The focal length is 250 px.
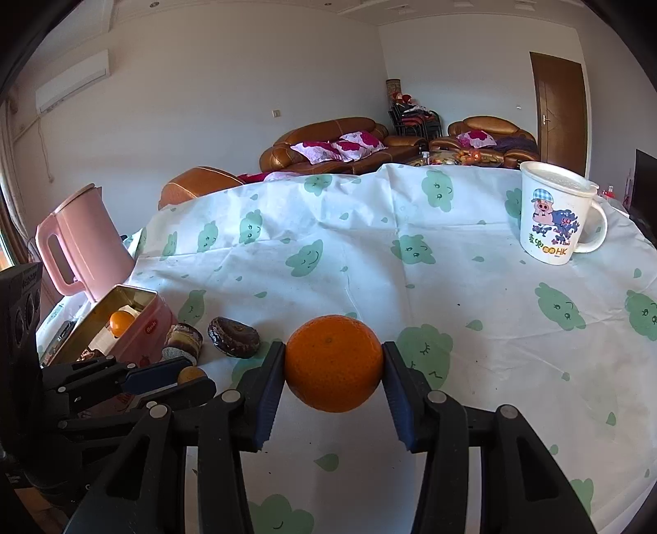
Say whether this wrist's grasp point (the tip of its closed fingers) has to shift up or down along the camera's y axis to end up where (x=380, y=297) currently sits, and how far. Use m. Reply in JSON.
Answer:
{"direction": "up", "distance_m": 0.024}

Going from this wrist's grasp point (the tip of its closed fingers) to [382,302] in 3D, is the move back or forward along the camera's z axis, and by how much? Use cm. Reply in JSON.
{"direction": "forward", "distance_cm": 7.4}

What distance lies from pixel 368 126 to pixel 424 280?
3.59m

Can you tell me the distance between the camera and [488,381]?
5.20 inches

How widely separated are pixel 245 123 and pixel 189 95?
72.8cm

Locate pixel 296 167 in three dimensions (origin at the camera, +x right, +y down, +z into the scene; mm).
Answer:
(-333, -1083, 2181)

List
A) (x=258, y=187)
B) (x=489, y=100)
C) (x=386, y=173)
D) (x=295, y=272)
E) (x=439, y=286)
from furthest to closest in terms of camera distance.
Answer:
(x=489, y=100) → (x=258, y=187) → (x=386, y=173) → (x=295, y=272) → (x=439, y=286)

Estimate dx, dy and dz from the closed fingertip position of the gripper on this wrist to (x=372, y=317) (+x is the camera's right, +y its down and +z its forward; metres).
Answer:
(0.031, -0.009, 0.068)

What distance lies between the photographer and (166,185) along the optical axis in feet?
4.18

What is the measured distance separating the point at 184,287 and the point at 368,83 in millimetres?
4371

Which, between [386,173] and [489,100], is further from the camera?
[489,100]

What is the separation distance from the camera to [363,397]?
3.87 inches

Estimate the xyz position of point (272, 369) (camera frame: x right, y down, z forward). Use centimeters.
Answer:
(-2.4, 3.5, 9.7)

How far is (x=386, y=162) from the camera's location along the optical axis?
2.50 meters

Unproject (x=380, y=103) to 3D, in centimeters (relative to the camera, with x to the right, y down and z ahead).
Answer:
(81.8, -301.4, 339.9)

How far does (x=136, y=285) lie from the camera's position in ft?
1.06

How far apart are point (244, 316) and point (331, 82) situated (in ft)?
12.26

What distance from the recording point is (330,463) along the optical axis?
0.383 feet

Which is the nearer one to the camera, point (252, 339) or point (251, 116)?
point (252, 339)

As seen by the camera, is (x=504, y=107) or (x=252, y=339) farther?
(x=504, y=107)

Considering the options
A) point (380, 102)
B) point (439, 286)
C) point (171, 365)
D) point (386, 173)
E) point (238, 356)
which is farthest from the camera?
point (380, 102)

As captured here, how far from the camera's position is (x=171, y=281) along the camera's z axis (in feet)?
1.00

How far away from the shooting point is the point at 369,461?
113 mm

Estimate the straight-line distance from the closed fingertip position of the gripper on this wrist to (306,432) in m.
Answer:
0.06

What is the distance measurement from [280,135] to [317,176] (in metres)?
2.73

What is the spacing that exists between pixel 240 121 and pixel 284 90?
729 mm

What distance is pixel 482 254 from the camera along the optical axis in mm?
239
